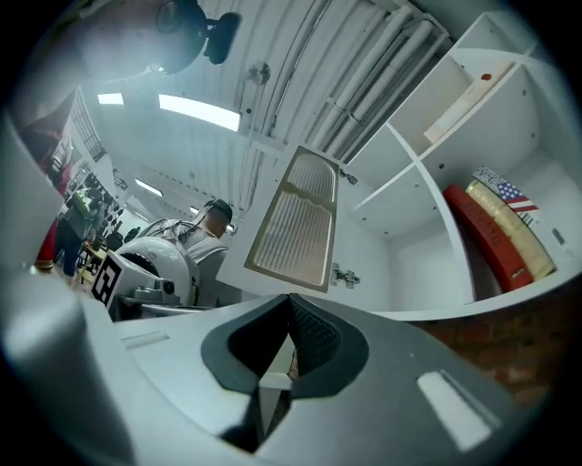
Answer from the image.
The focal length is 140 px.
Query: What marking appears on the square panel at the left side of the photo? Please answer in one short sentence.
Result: The panel bears a blocky black-and-white pattern resembling a printed visual marker.
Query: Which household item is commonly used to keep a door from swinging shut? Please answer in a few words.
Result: A doorstop
Query: How far back from the lens is the door near column 296, row 223?
Result: about 38.1 centimetres
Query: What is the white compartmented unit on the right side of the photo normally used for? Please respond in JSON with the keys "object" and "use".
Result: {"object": "shelving unit", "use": "storing and organising items"}
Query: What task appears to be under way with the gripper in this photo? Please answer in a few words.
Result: Possibly reaching towards an open cabinet
